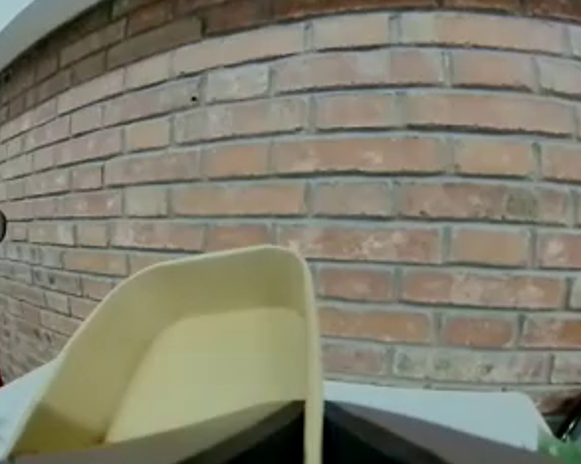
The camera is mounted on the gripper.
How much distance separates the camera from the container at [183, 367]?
The camera is 6.0 in from the container at [183, 367].
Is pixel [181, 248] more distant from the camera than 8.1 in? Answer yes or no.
Yes.
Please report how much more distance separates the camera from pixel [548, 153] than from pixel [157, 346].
by 5.5 in
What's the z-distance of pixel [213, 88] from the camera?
17.4 in from the camera.
